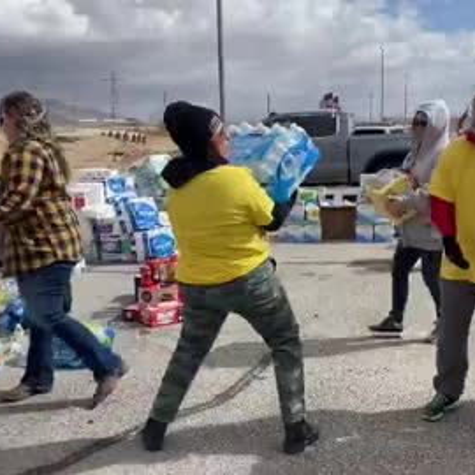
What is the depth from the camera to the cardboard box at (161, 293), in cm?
603.9
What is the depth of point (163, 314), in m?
5.949
